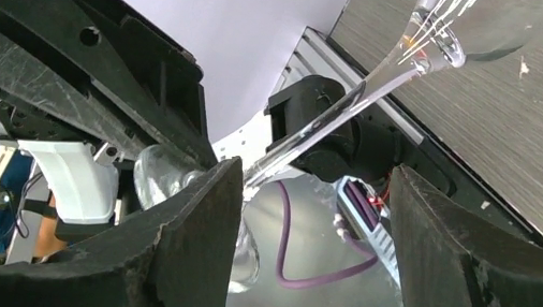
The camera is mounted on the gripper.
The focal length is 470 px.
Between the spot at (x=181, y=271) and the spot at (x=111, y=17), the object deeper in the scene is the spot at (x=111, y=17).
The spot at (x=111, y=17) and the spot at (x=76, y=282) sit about 20.9 cm from each other.
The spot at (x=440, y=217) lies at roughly 9.5 cm from the camera.
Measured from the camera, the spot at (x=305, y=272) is 60.0 cm away.
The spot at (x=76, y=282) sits 5.4 cm from the camera.
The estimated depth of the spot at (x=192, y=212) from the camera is 10.3 cm.
